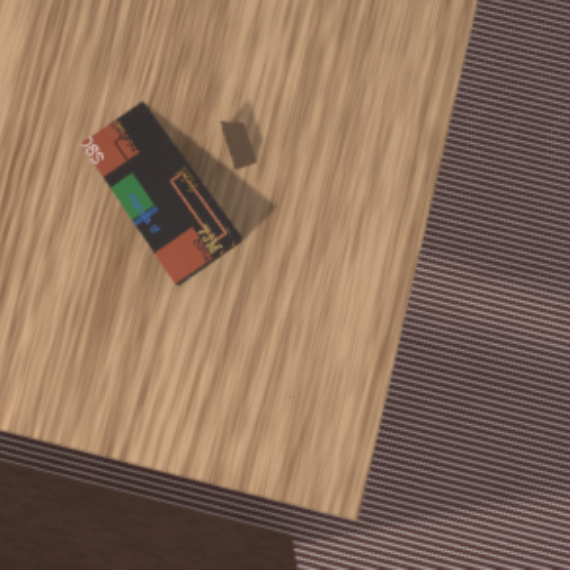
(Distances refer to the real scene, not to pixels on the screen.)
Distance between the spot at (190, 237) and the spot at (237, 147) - 102 millimeters
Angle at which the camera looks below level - 87 deg
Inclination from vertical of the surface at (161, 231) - 70 deg
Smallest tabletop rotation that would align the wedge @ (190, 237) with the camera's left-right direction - 55 deg
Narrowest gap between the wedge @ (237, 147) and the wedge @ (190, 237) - 36 millimeters
